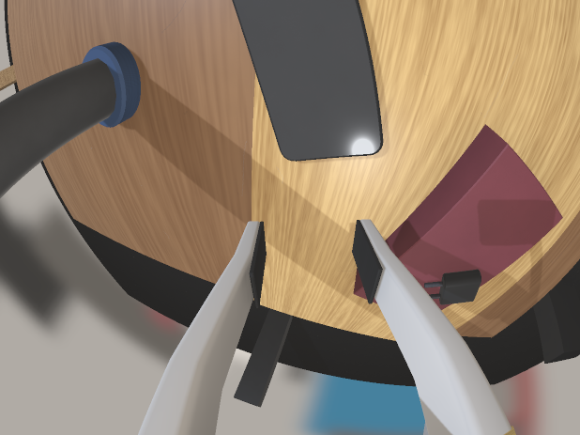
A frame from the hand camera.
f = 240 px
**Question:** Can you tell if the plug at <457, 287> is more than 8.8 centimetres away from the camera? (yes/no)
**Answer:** yes

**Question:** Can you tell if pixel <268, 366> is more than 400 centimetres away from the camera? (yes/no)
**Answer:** no

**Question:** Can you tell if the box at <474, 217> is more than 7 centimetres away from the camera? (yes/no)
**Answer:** yes

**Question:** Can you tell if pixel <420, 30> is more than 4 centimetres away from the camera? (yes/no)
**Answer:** yes

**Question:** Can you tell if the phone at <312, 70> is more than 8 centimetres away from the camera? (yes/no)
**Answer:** yes

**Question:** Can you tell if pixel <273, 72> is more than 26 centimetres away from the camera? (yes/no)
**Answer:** no

